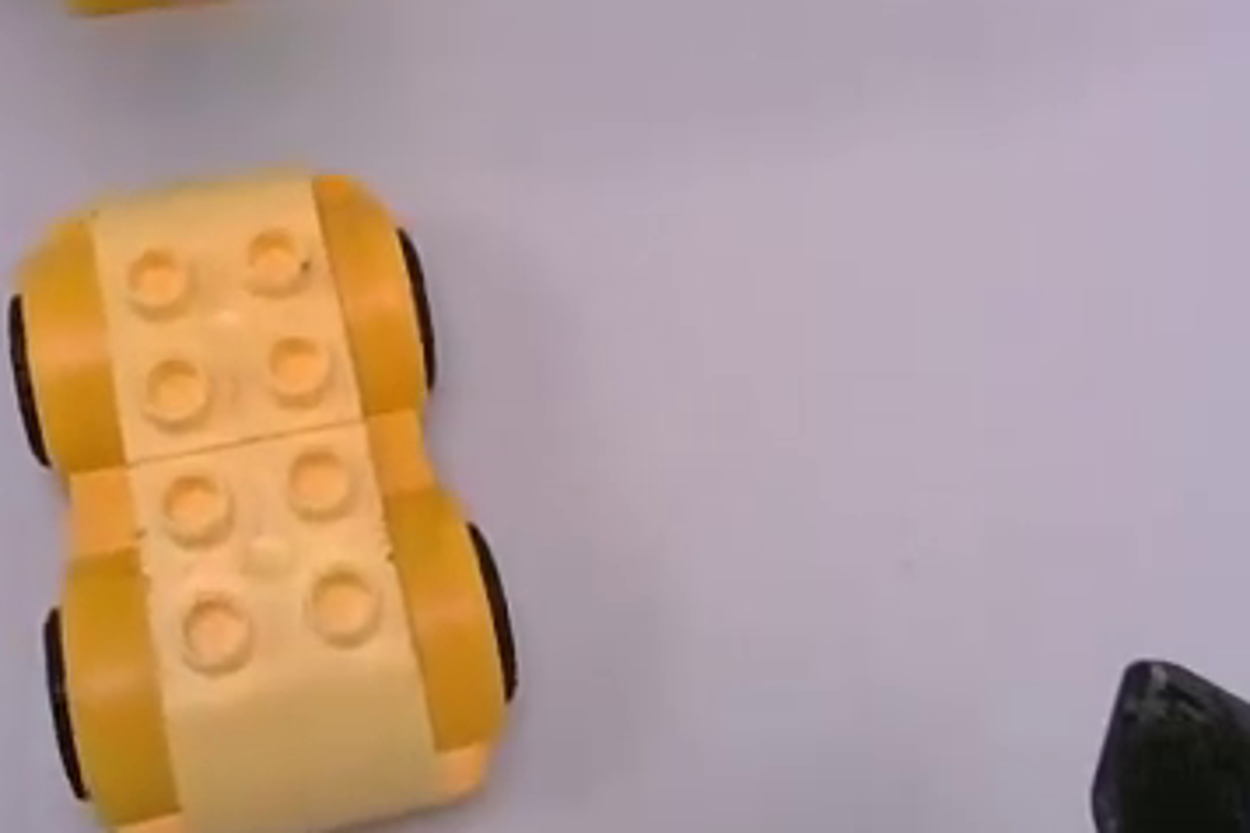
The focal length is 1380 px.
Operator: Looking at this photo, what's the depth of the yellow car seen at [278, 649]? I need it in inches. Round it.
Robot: 7 inches.
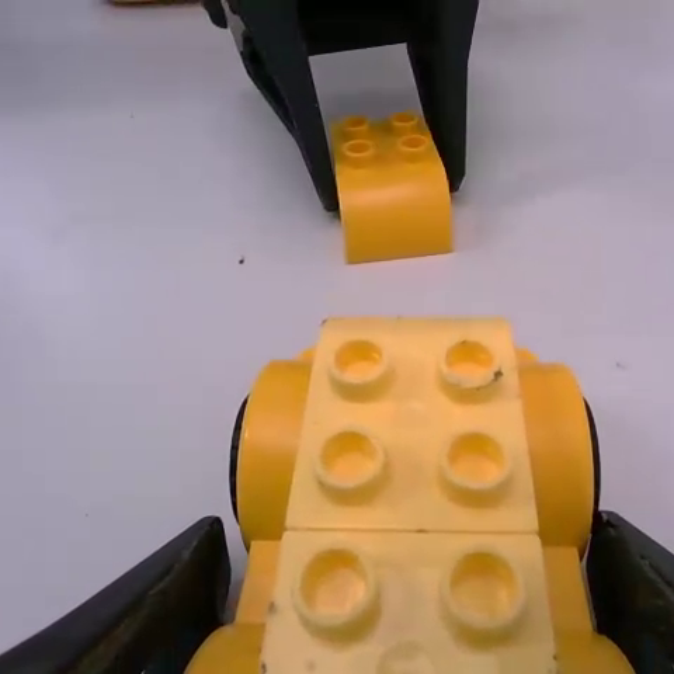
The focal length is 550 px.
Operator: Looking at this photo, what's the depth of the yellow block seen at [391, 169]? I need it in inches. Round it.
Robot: 6 inches.
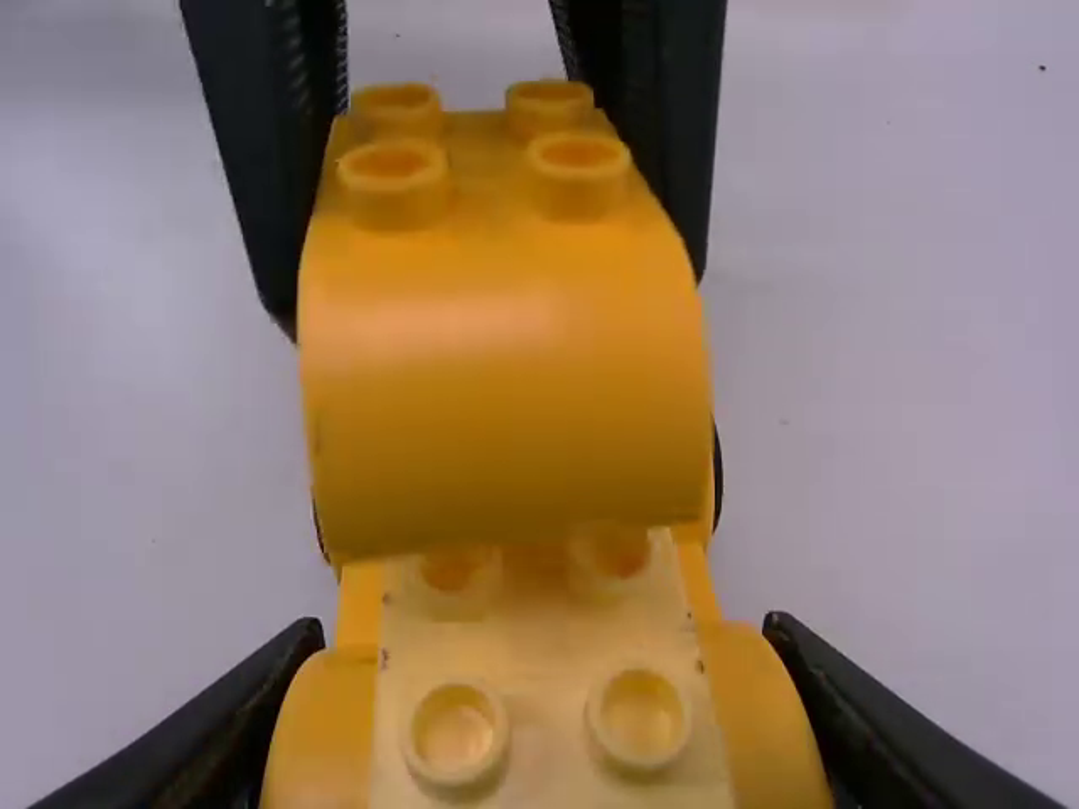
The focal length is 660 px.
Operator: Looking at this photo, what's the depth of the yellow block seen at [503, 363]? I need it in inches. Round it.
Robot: 2 inches.
